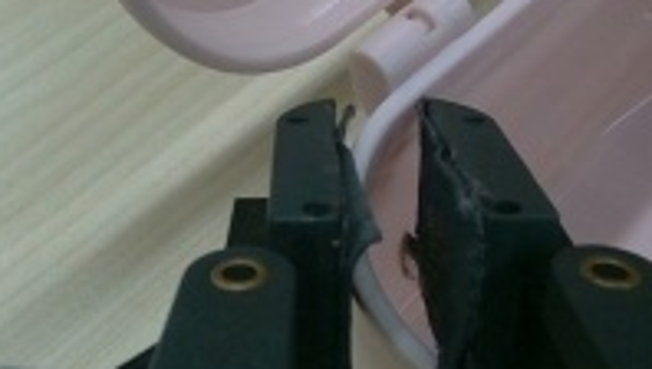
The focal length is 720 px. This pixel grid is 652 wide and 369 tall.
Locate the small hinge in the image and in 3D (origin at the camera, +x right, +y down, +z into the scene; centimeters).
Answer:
[413,28], at (1.4, -2.5, 11.4)

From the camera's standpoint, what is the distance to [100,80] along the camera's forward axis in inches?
10.27

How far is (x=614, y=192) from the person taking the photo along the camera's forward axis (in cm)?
23.8

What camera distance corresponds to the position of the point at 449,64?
0.105 m

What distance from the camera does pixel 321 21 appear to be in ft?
0.347

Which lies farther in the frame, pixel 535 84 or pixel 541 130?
pixel 541 130

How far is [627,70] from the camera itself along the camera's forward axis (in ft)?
0.748

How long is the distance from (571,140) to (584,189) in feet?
0.058

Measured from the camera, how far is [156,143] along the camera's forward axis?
0.815 ft

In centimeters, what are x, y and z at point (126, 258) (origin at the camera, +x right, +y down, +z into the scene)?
(-6.3, 2.3, 22.8)

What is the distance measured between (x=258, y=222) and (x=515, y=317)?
0.032 metres

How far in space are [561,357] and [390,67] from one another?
5.7 centimetres

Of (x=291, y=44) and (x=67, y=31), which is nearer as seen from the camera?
(x=291, y=44)

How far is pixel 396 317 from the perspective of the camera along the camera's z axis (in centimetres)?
8.6

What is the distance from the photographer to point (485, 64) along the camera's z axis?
123 millimetres

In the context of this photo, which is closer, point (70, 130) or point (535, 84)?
point (535, 84)

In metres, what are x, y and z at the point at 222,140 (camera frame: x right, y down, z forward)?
(-0.036, -0.016, 0.250)

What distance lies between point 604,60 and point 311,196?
5.98 inches
